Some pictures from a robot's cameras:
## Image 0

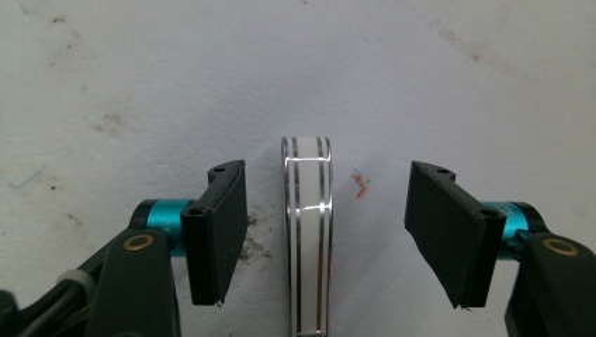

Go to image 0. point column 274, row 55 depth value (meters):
0.142
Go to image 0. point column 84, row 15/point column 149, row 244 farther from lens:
point column 84, row 15
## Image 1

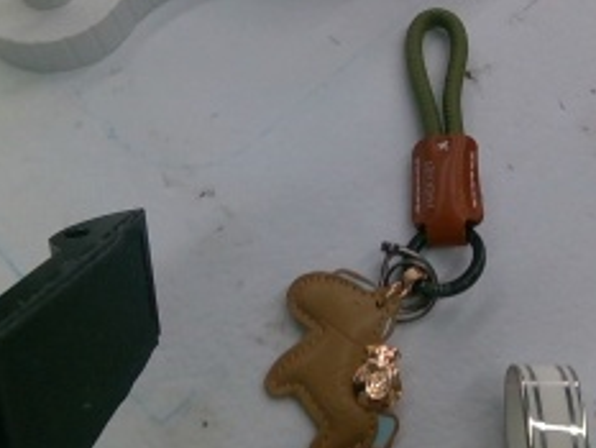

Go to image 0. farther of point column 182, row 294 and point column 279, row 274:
point column 279, row 274
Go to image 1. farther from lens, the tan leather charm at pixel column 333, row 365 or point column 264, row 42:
point column 264, row 42
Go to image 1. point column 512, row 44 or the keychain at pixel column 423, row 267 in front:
keychain at pixel column 423, row 267
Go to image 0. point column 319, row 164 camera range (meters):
0.108
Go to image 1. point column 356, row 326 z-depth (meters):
0.172
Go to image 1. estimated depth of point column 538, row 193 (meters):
0.196
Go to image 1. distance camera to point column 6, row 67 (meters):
0.225
